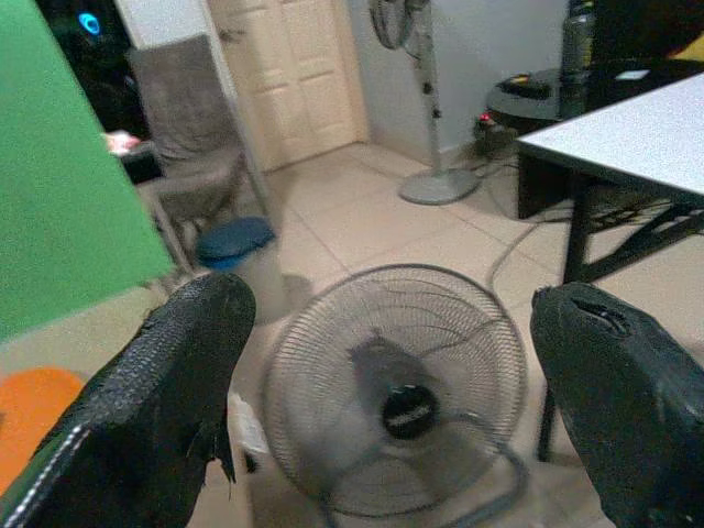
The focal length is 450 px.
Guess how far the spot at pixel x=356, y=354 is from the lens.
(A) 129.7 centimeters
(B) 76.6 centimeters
(B)
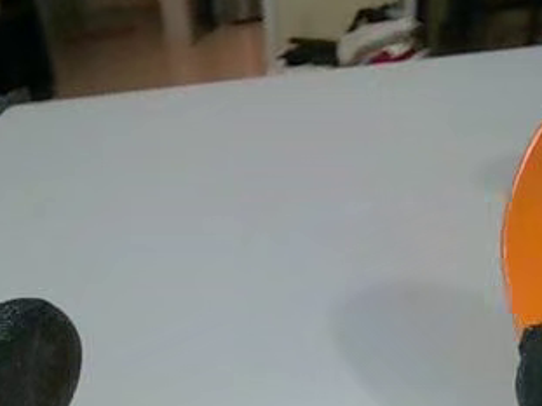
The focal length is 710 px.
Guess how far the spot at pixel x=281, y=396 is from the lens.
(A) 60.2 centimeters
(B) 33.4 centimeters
(B)
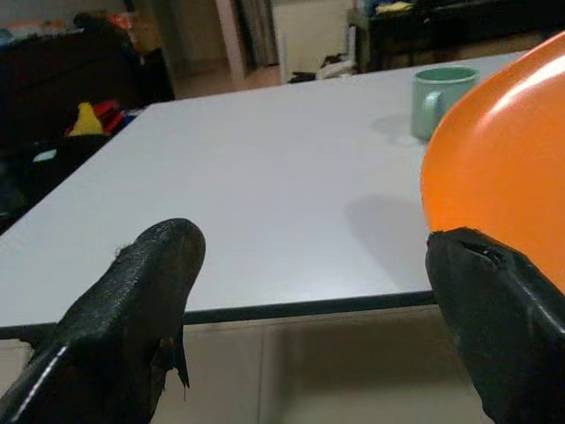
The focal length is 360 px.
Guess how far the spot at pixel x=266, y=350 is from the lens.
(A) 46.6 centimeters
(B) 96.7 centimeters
(B)
